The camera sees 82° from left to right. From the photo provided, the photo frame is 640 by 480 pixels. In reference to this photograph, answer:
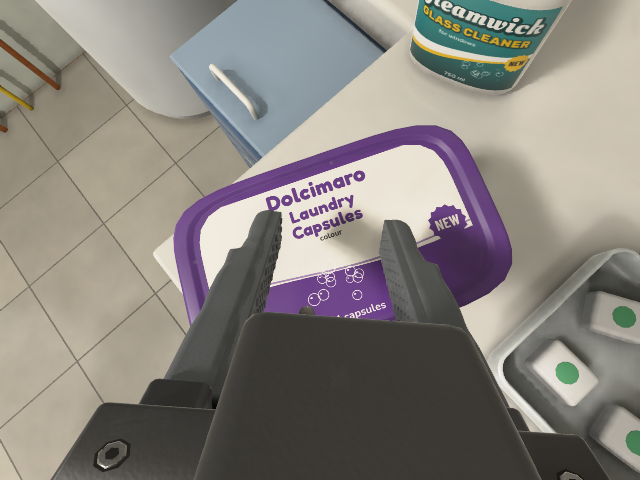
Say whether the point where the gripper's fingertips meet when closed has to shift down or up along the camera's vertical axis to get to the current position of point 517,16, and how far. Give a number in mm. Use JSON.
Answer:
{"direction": "up", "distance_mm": 151}

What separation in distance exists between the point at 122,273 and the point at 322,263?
1250mm

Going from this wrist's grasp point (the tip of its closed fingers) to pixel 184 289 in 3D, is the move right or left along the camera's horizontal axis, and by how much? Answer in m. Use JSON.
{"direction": "left", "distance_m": 0.082}

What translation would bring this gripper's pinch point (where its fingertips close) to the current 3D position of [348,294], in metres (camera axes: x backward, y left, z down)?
(-0.032, -0.010, 0.033)

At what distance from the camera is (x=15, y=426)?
1.178 metres

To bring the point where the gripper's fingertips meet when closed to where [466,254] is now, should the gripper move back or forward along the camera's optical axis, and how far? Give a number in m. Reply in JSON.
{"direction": "forward", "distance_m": 0.030}

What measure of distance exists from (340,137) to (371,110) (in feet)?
0.132

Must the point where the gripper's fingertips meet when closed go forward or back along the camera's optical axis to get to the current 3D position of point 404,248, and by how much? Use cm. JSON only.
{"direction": "back", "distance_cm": 2.9}

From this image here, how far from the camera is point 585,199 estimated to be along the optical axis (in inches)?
12.36

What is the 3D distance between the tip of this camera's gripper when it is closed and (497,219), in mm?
96

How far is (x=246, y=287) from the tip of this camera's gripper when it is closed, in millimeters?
67

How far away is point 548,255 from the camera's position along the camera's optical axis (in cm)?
30.7

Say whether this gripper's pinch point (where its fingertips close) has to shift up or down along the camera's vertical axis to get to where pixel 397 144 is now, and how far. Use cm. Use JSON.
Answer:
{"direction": "up", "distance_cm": 5.3}

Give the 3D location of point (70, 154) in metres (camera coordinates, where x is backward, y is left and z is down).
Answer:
(-1.380, 0.935, -0.320)

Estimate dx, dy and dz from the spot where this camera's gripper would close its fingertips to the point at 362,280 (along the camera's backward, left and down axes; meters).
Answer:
(-0.033, -0.018, 0.026)

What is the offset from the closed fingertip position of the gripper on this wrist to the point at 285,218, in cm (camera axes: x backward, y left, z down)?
(-4.5, 2.5, -0.9)

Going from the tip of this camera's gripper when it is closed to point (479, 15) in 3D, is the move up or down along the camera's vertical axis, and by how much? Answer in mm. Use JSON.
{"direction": "up", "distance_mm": 158}

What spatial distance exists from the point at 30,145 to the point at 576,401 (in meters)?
1.790

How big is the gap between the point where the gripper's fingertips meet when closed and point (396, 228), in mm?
30

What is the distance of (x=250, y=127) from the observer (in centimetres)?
57.6
